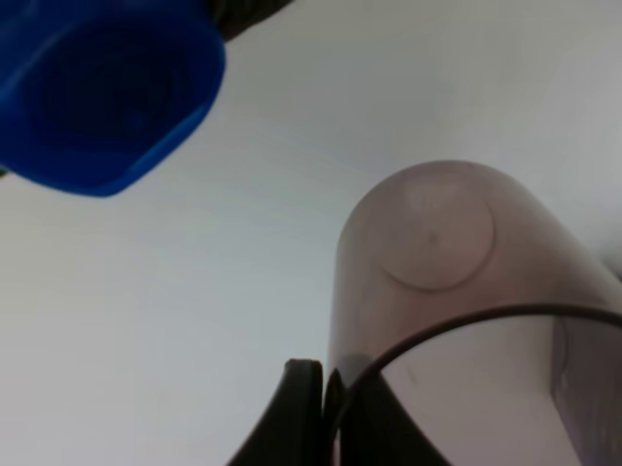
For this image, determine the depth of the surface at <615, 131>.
It's about 22.6 centimeters away.

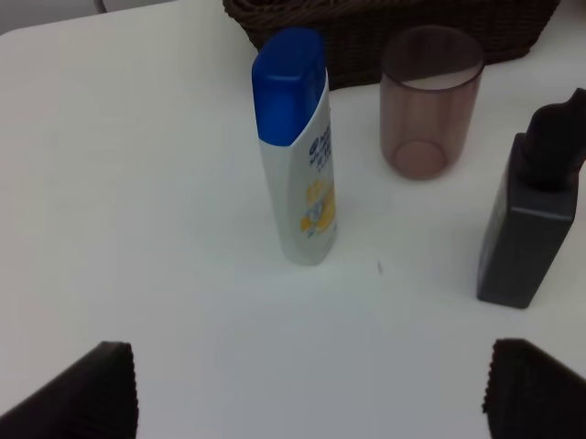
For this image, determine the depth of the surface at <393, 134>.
It's about 42.0 centimeters away.

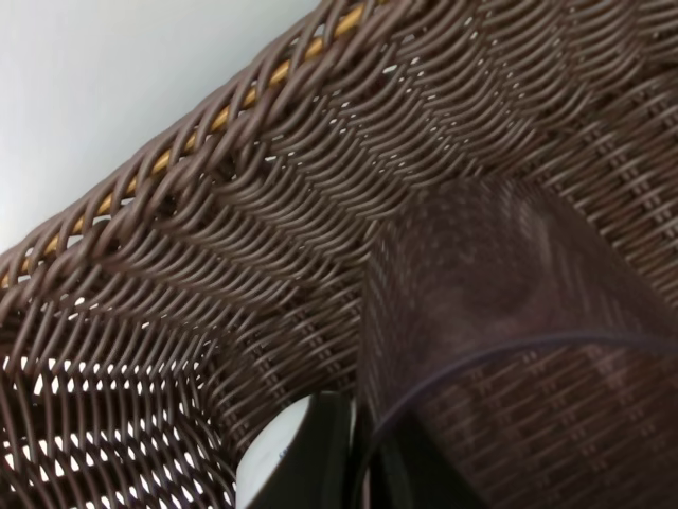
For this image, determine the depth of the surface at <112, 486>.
It's about 20.7 centimeters away.

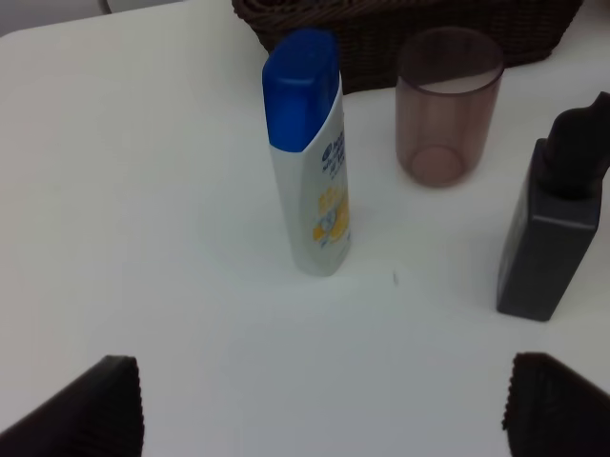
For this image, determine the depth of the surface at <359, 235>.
It's about 44.1 centimeters away.

